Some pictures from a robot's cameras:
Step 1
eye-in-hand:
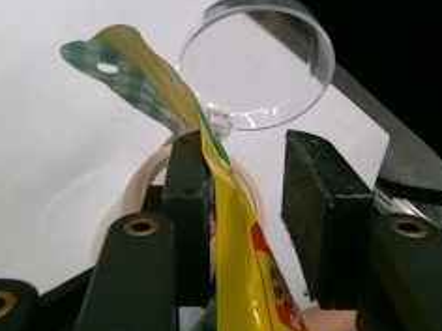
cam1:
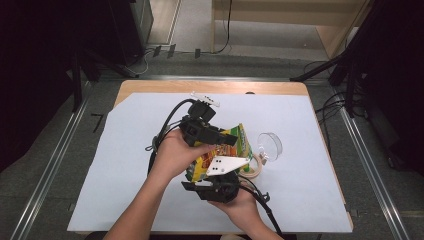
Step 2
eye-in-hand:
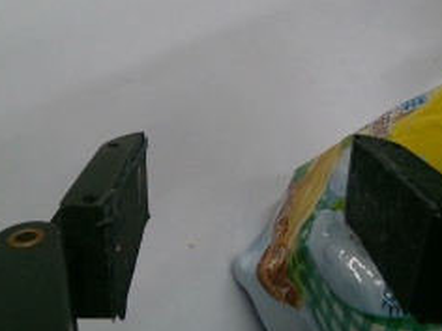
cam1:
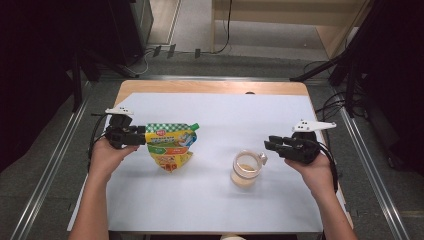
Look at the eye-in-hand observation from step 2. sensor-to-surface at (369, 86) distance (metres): 0.291
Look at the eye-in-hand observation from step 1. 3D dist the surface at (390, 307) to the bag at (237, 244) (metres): 0.031
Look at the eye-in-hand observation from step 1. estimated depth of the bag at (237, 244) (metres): 0.085
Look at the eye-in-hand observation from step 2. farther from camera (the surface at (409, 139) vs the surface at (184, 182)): surface at (184, 182)
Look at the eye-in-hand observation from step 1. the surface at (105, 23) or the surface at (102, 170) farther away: surface at (105, 23)
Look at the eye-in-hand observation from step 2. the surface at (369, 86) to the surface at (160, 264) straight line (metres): 0.198
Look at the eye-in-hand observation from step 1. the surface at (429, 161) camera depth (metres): 1.551
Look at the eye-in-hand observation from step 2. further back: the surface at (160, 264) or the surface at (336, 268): surface at (160, 264)
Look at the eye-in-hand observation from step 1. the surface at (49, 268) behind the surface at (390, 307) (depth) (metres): 0.191
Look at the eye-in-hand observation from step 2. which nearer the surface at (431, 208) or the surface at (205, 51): surface at (431, 208)
